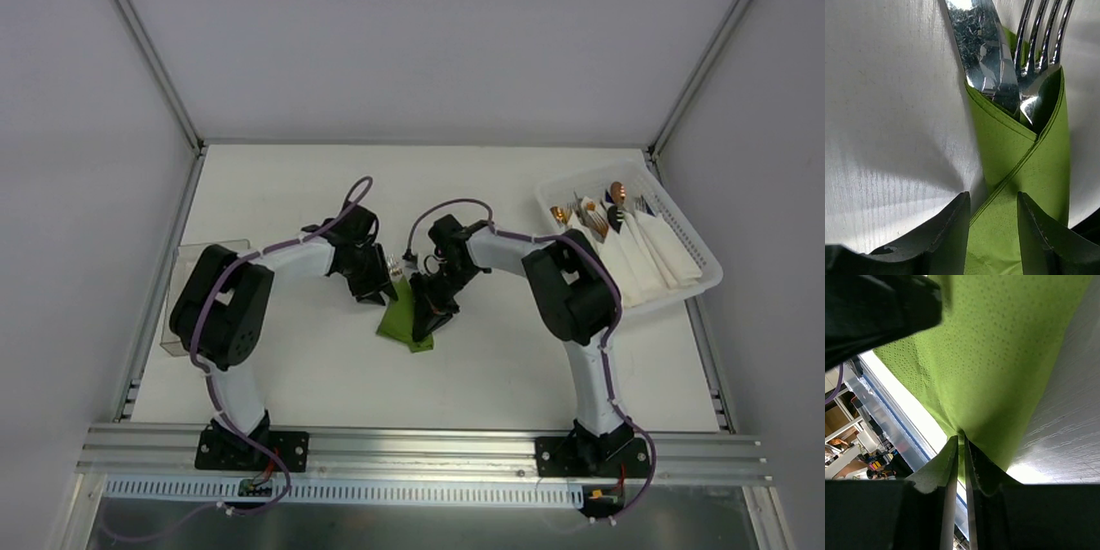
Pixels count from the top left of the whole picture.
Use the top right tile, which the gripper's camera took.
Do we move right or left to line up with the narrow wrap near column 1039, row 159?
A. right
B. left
A.
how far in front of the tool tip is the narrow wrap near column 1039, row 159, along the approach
1.4 centimetres
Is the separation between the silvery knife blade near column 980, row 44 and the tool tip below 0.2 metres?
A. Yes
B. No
A.
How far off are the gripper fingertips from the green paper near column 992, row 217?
2.2 centimetres
